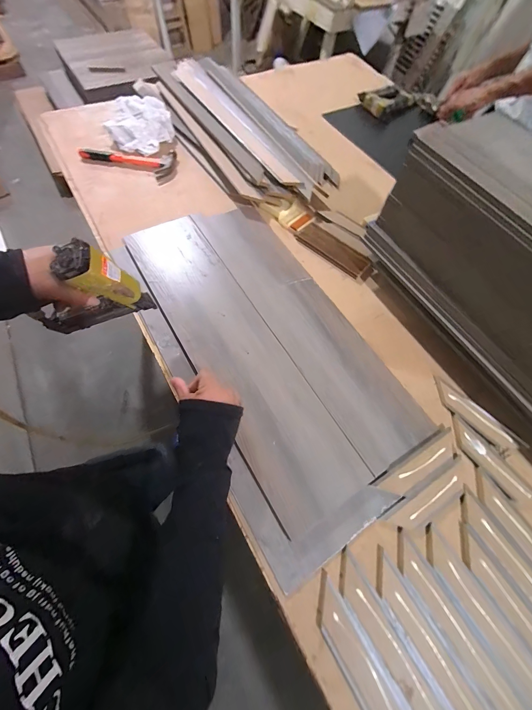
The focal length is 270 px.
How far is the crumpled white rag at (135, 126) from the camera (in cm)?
77.1
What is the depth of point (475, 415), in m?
0.502
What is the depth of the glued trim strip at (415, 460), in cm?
46.1
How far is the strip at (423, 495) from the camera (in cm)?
44.3
